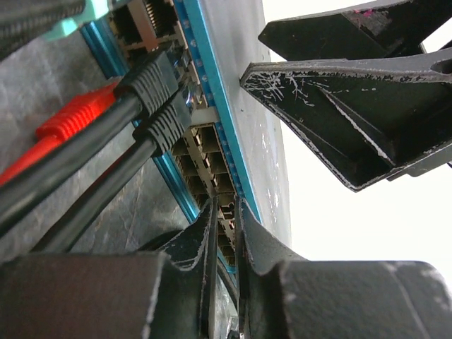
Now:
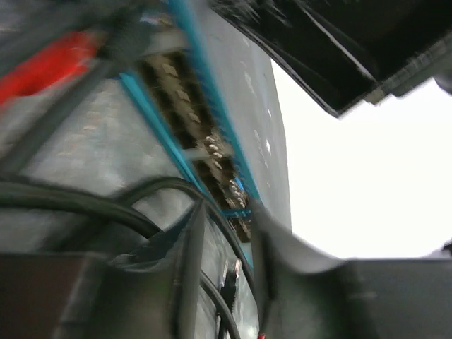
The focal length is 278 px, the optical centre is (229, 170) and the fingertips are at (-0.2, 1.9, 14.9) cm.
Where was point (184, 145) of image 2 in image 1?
[201, 206]
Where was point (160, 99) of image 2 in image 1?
[185, 165]
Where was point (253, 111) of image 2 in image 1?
[266, 171]
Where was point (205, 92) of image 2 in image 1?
[230, 162]
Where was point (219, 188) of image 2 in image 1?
[230, 248]
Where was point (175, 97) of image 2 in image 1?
[201, 164]
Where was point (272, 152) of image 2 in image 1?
[279, 205]
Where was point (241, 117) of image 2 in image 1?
[259, 182]
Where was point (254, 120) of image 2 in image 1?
[267, 178]
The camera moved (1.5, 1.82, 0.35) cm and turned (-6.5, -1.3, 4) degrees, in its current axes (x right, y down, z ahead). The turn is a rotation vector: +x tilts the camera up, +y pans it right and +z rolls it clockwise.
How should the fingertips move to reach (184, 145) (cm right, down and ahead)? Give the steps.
In image 1: (201, 206)
Lens distortion: small
Corrected for the turn = (201, 206) rotated by (6.5, 1.3, -4) degrees = (209, 176)
Disparity in y = 176 − 145 = 31 px
Pixels from centre = 176 − 170 = 6 px
Depth = (focal length × move down − pixels from centre × move ahead) ÷ disparity = (278 × 1.82 − 6 × 0.35) ÷ 31 = (505.96 − 2.1) ÷ 31 = 503.86 ÷ 31 = 16.3 cm
Right of the camera = (x − centre x) × depth ÷ focal length = (184 − 229) × 16.3 ÷ 278 = -2.6 cm
Down from the camera = (y − centre y) × depth ÷ focal length = (145 − 170) × 16.3 ÷ 278 = -1.5 cm
From the fingertips = (right, down, depth) − fingertips = (-2.6, -1.5, 16.3) − (-0.2, 1.9, 14.9) = (-2.4, -3.4, 1.4) cm
Between the fingers? no
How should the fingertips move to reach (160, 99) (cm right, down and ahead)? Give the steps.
In image 1: (185, 165)
Lens distortion: small
Corrected for the turn = (185, 165) rotated by (6.5, 1.3, -4) degrees = (190, 136)
Disparity in y = 136 − 99 = 37 px
Pixels from centre = 136 − 170 = -34 px
Depth = (focal length × move down − pixels from centre × move ahead) ÷ disparity = (278 × 1.82 − (-34) × 0.35) ÷ 37 = (505.96 − (-11.9)) ÷ 37 = 517.86 ÷ 37 = 14.0 cm
Right of the camera = (x − centre x) × depth ÷ focal length = (160 − 229) × 14.0 ÷ 278 = -3.5 cm
Down from the camera = (y − centre y) × depth ÷ focal length = (99 − 170) × 14.0 ÷ 278 = -3.6 cm
From the fingertips = (right, down, depth) − fingertips = (-3.5, -3.6, 14.0) − (-0.2, 1.9, 14.9) = (-3.3, -5.5, -0.9) cm
Between the fingers? no
